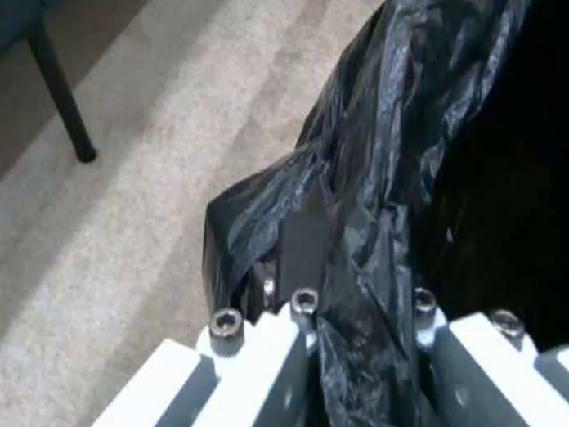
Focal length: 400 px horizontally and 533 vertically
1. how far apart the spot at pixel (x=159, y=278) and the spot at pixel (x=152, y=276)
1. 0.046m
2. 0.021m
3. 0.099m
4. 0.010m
4.
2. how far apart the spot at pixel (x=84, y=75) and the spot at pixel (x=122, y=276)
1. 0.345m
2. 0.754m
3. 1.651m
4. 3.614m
1.
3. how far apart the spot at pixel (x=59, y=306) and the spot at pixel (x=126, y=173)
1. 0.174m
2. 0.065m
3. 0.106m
1.
